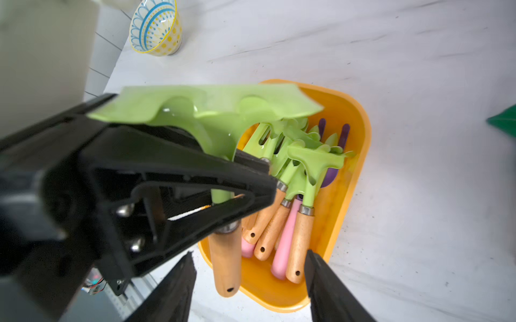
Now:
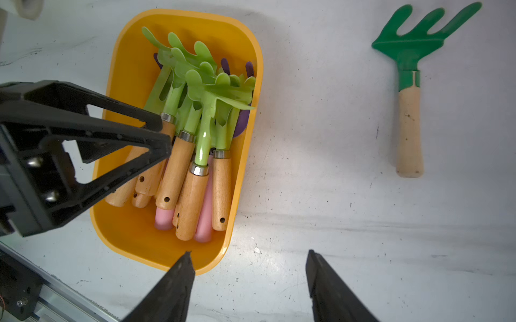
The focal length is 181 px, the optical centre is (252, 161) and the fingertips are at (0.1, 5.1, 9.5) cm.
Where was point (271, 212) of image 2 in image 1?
[349, 267]
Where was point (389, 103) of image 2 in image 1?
[507, 183]
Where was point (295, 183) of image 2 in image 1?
[379, 243]
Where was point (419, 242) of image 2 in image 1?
out of view
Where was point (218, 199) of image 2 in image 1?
[297, 251]
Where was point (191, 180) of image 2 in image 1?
[277, 222]
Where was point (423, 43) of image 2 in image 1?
out of view
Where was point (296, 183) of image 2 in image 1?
[380, 244]
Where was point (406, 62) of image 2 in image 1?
out of view
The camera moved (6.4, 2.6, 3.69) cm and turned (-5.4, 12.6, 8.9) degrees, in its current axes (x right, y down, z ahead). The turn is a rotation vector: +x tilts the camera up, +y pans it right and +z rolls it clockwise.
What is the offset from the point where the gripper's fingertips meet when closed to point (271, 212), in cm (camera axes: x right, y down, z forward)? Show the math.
Same point in image 1: (349, 267)
Lens distortion: small
With the camera's turn undone = (349, 267) rotated by (5.4, -12.6, -8.9) degrees = (311, 226)
Disparity in x = 311 - 271 = 40 px
Pixels from centre = 311 - 252 = 59 px
Depth = (focal length × move right - pixels from centre × move ahead) / disparity = (181 × 6.4 - 59 × 3.69) / 40 = (1158.4 - 217.71) / 40 = 940.69 / 40 = 23.5 cm
Right of the camera ≈ 2.5 cm
Down from the camera ≈ 6.3 cm
From the fingertips = (right, down, depth) - fingertips = (2.5, 6.3, 23.5) - (0.1, 5.1, 9.5) = (2.4, 1.2, 14.0) cm
Between the fingers? no
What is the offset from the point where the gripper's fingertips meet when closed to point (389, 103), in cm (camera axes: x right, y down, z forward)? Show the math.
Same point in image 1: (507, 183)
Lens distortion: small, but non-square pixels can throw off triangulation
Estimated depth ≈ 21.3 cm
Right of the camera ≈ 16.2 cm
Down from the camera ≈ -6.3 cm
From the fingertips = (right, down, depth) - fingertips = (16.2, -6.3, 21.3) - (0.1, 5.1, 9.5) = (16.1, -11.4, 11.8) cm
Between the fingers? no
